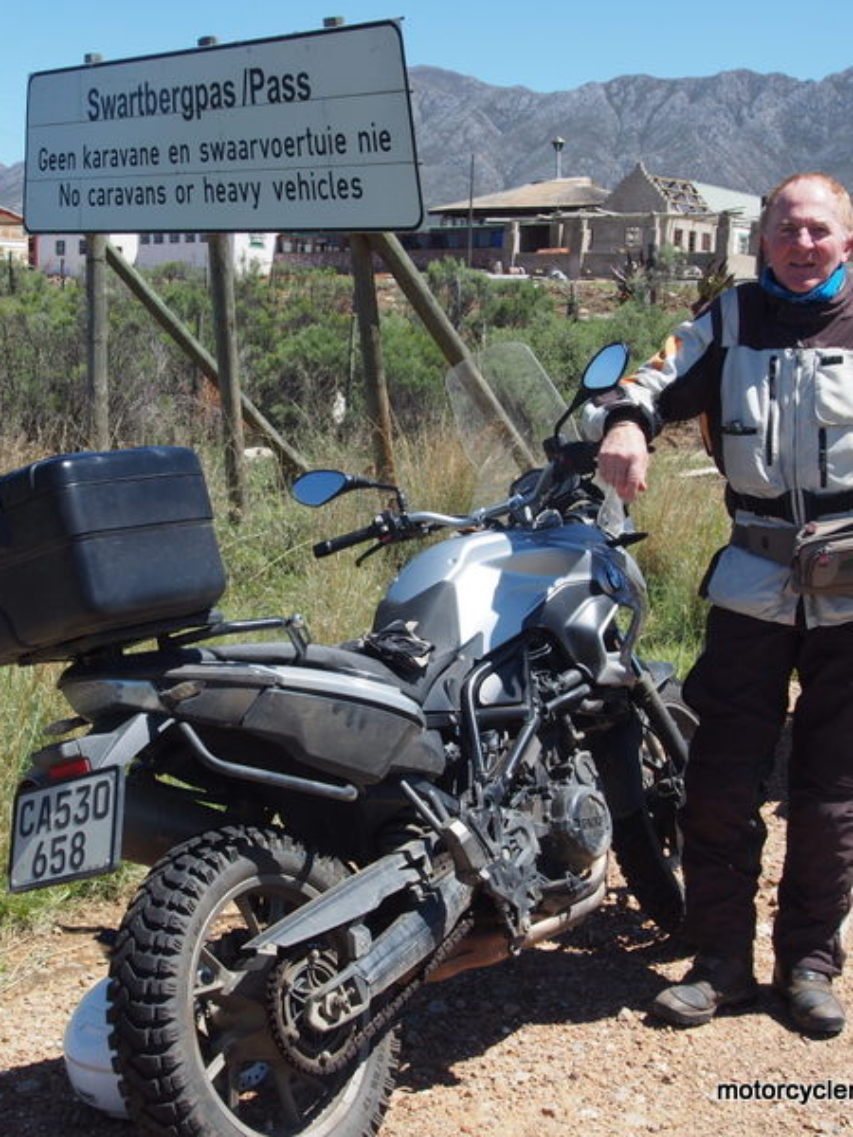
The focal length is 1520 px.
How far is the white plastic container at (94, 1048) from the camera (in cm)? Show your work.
Edges: (99, 980), (116, 1118)
Real span ≈ 29.0 cm
Span in pixels = √((116 - 99)² + (1118 - 980)²) = 139 px
Distance from the camera = focal length · real span / span in pixels = 1520 · 29.0 / 139 = 317.1 cm
